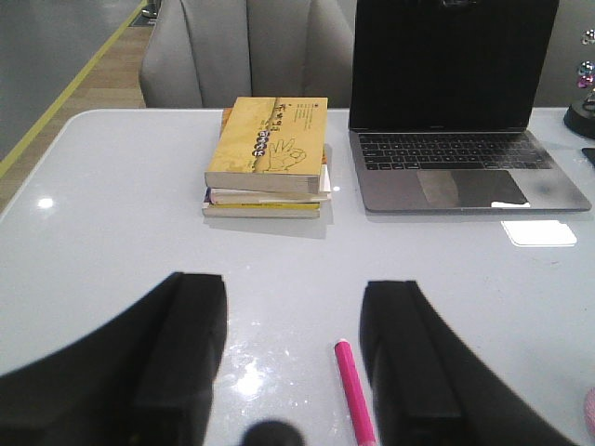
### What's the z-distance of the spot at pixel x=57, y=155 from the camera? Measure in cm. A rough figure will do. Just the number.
70

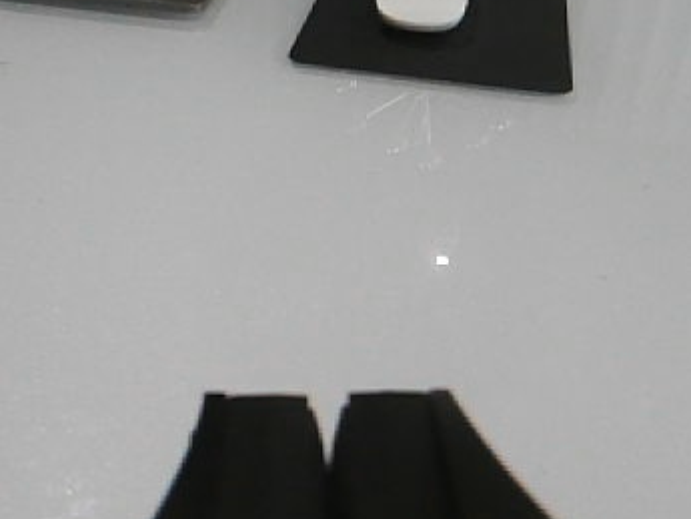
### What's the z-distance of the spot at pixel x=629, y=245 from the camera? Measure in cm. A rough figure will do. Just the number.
44

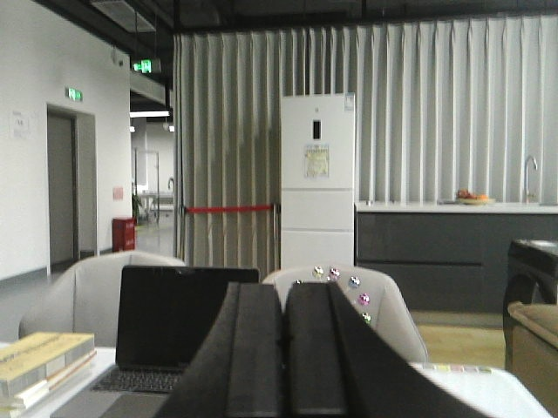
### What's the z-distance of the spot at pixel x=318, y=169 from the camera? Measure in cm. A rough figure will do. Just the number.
343

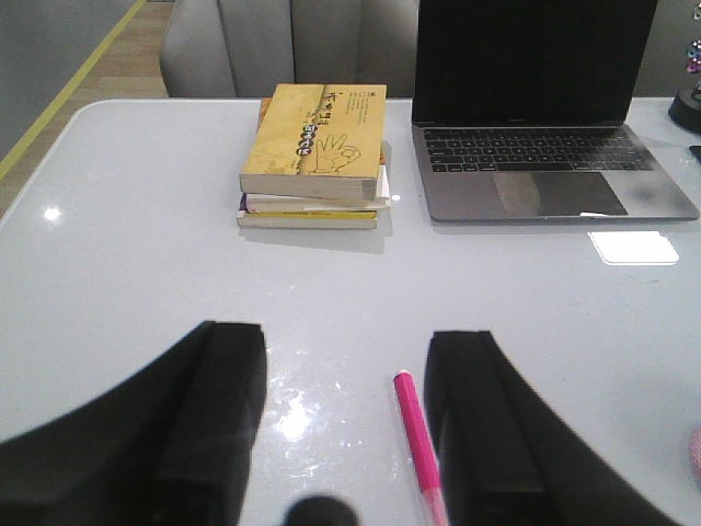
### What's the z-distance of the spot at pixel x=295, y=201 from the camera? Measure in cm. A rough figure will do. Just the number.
58

